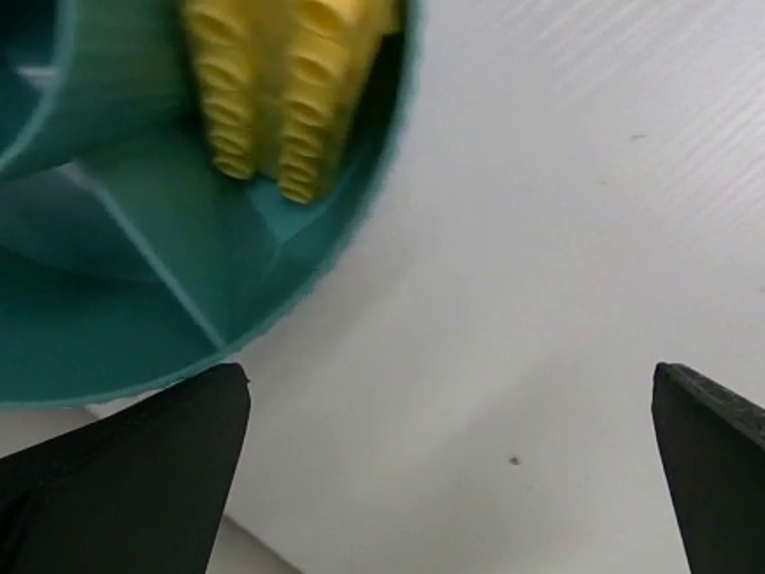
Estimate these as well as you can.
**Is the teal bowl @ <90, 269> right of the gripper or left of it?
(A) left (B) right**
(A)

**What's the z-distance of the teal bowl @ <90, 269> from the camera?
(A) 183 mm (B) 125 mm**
(A)

